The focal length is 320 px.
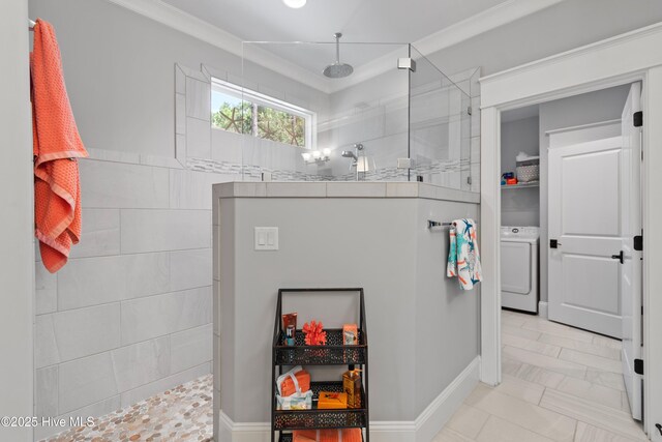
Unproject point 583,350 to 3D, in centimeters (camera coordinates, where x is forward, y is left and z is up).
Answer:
(283, -225, -115)

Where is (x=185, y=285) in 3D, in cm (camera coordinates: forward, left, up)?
(231, 105, -46)

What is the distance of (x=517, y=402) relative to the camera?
2047 mm

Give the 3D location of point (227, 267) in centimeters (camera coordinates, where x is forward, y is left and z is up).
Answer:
(162, 53, -24)

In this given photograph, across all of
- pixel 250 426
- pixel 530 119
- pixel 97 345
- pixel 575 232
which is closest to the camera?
pixel 250 426

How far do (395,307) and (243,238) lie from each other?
828 millimetres

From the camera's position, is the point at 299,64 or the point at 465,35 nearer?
the point at 299,64

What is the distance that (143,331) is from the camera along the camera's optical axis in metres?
2.09

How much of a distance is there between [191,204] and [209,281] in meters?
0.60

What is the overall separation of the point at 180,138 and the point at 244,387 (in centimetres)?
172

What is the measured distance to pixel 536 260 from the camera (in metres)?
3.89

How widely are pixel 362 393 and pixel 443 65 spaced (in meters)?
2.36

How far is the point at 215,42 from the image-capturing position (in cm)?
247

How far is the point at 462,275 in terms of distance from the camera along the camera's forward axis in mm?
1824

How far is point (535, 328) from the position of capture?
3.38 metres

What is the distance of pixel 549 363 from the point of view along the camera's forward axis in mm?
2572

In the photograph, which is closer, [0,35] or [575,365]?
[0,35]

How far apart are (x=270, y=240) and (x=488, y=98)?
1.82 meters

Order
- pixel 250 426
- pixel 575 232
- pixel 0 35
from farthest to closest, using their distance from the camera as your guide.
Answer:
1. pixel 575 232
2. pixel 250 426
3. pixel 0 35

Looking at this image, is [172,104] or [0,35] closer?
[0,35]

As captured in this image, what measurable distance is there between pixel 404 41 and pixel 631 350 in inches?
103

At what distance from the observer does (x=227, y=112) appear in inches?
98.3

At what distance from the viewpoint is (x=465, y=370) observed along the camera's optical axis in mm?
2115
